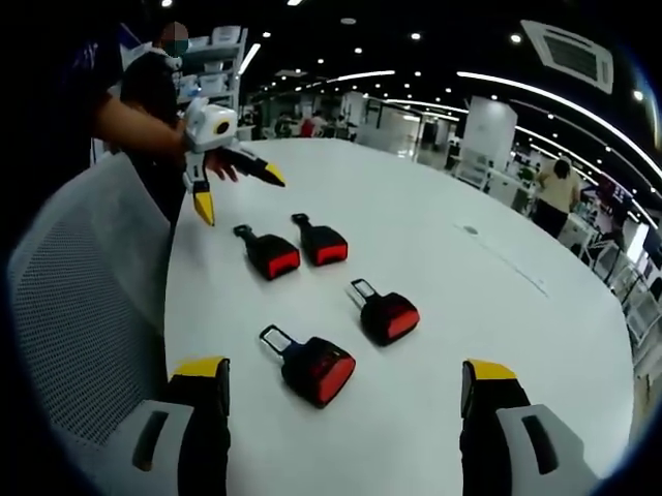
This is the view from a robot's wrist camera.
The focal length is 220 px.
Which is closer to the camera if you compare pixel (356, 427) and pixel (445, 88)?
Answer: The nearer one is pixel (356, 427).
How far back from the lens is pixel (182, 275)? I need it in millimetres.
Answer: Close to 252 millimetres.
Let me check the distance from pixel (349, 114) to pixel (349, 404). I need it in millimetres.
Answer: I'd say 6650 millimetres.
